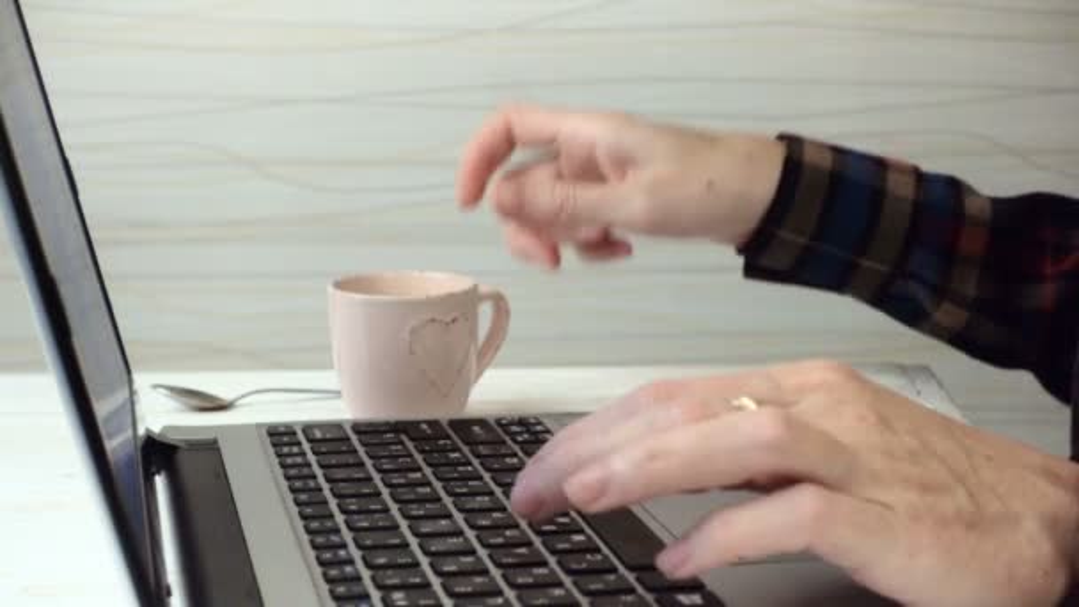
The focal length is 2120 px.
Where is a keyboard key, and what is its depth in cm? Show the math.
Location: (627, 536)
Opposite edges: (588, 515), (653, 558)
Apparent size = sqrt((653 - 588)^2 + (558 - 515)^2) = 78 px
Actual size ≈ 3.4 cm
Distance = focal length * actual size / apparent size = 2120 * 3.4 / 78 = 92.4 cm
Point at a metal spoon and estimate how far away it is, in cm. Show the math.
Location: (226, 402)
Opposite edges: (151, 387), (339, 394)
Apparent size = sqrt((339 - 151)^2 + (394 - 387)^2) = 188 px
Actual size ≈ 11.0 cm
Distance = focal length * actual size / apparent size = 2120 * 11.0 / 188 = 124.0 cm
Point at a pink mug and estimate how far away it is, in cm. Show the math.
Location: (412, 341)
Opposite edges: (334, 355), (508, 323)
Apparent size = sqrt((508 - 334)^2 + (355 - 323)^2) = 177 px
Actual size ≈ 9.8 cm
Distance = focal length * actual size / apparent size = 2120 * 9.8 / 177 = 117.4 cm
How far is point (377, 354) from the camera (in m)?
1.163
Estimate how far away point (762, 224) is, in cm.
116.6
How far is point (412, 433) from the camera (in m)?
1.086
